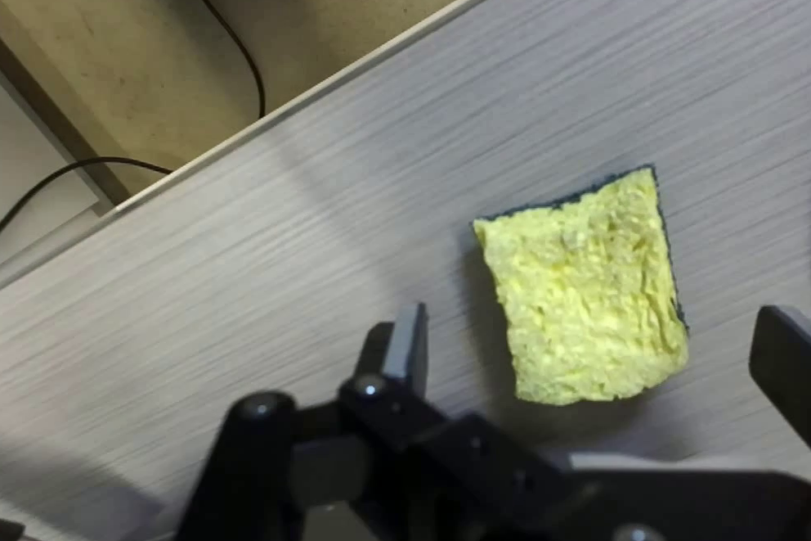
| the yellow-green sponge real width (inches) | 1.9 |
| estimated depth of the grey countertop (inches) | 7.2 |
| sensor-to-yellow-green sponge distance (inches) | 6.8 |
